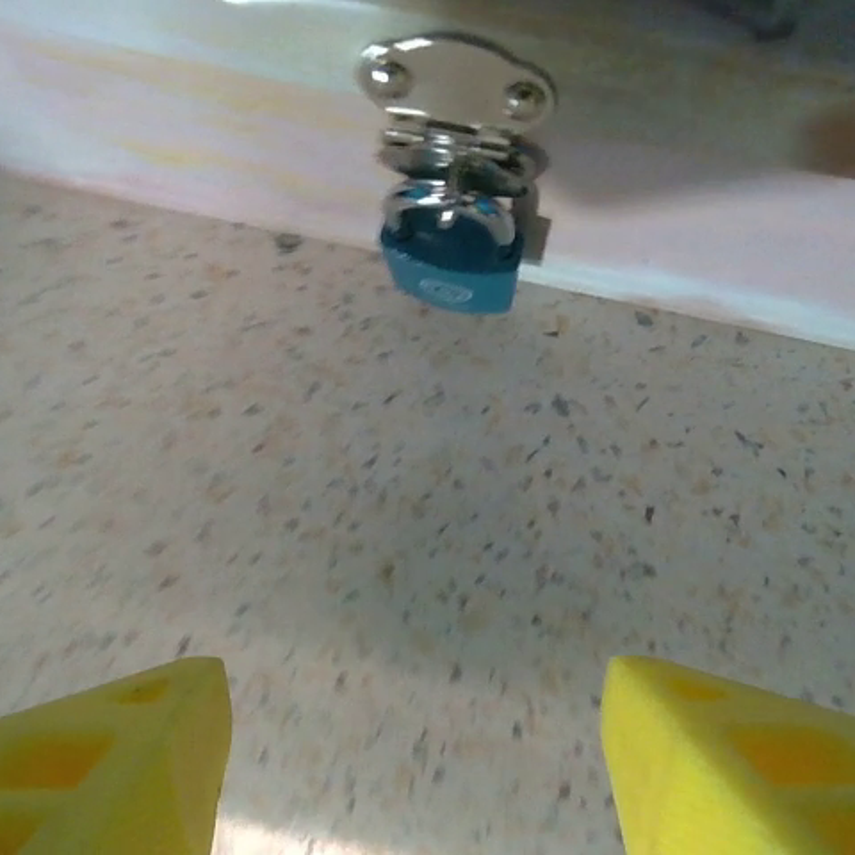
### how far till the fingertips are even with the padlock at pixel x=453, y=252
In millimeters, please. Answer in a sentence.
For the fingertips to be even with the padlock at pixel x=453, y=252, the arm must advance 48 mm.

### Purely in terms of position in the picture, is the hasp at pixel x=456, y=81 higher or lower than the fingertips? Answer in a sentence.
The hasp at pixel x=456, y=81 is higher in the picture.

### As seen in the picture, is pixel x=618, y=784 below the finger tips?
Yes.

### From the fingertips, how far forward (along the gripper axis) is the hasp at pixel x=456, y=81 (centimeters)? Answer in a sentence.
Looking down the gripper's axis, the fingertips are behind the hasp at pixel x=456, y=81 by 2.3 cm.

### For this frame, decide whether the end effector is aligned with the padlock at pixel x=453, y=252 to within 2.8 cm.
No.

